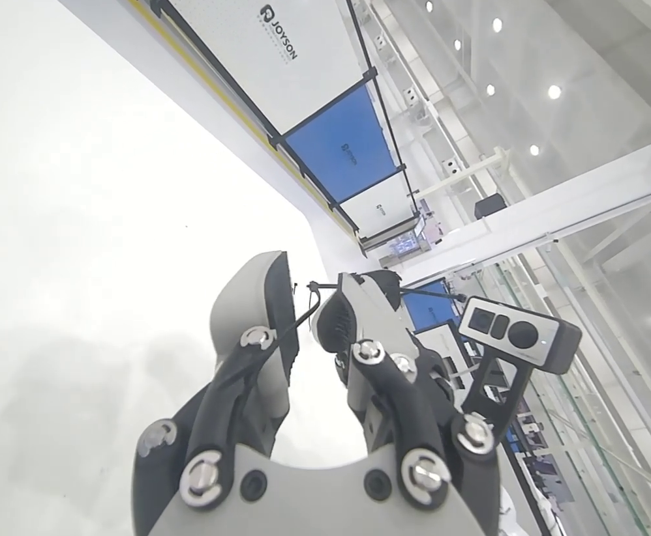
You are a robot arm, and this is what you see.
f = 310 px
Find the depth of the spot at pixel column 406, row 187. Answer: 355.7 centimeters.
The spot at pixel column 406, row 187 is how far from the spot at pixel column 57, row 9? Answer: 356.7 centimeters.
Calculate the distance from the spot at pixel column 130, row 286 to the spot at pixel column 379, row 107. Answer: 272.4 centimeters.
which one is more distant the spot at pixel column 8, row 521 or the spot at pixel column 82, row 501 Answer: The spot at pixel column 82, row 501.
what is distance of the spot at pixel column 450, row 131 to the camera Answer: 567.4 centimeters.
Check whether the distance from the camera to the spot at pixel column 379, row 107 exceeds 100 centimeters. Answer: Yes.
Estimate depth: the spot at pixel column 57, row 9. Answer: 28.0 centimeters.
